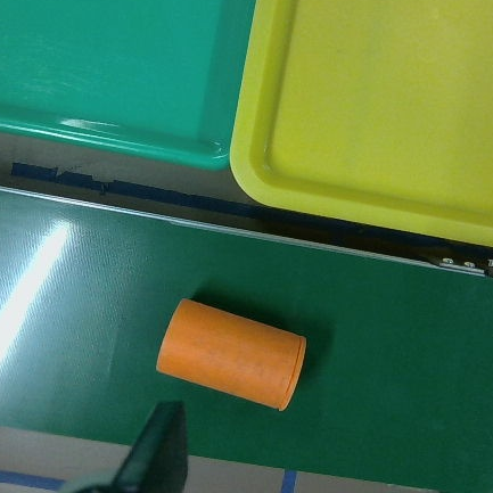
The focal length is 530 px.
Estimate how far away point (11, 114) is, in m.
0.375
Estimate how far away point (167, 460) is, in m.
0.128
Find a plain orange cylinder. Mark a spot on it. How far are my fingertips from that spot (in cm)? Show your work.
Where the fingertips would meet: pixel (341, 410), depth ≈ 16.0 cm
Plain orange cylinder: pixel (218, 350), depth ≈ 31.6 cm
Ahead = object depth − fingertip depth = 31.6 − 16.0 = 15.6 cm
Right of the fingertips ≈ -6.2 cm
Down from the fingertips ≈ 2.0 cm
Straight-line distance = √(ahead² + right² + down²) = √(15.6² + (-6.2)² + 2.0²) = 16.9 cm
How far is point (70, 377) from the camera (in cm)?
33.8
